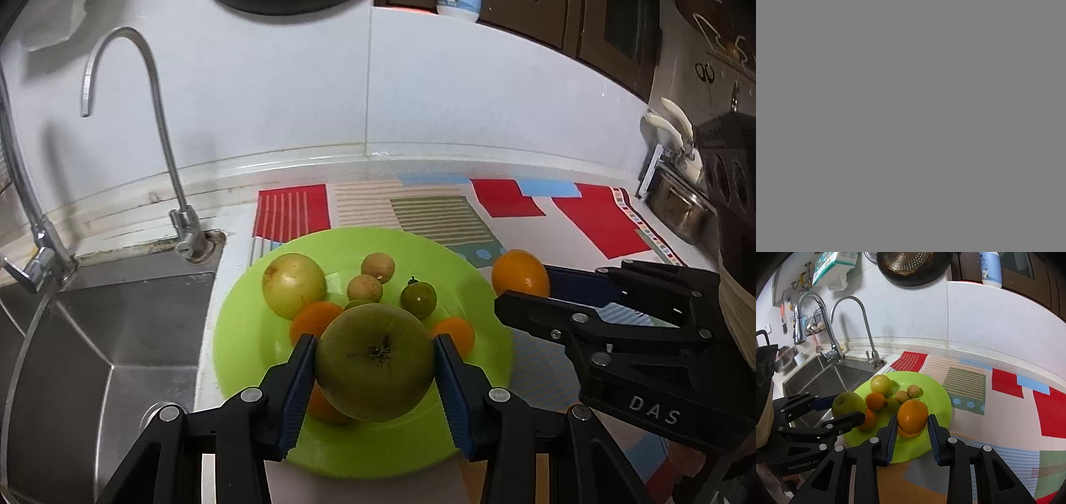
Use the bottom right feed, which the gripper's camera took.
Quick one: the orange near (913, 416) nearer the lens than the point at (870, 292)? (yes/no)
Yes.
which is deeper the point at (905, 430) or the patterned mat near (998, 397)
The patterned mat near (998, 397).
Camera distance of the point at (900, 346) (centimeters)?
42 centimeters.
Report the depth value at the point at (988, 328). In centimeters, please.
25 centimeters.
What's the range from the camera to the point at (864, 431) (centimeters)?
20 centimeters.
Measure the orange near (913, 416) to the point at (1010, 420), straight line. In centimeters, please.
23 centimeters.
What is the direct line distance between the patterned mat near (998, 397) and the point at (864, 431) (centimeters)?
30 centimeters.
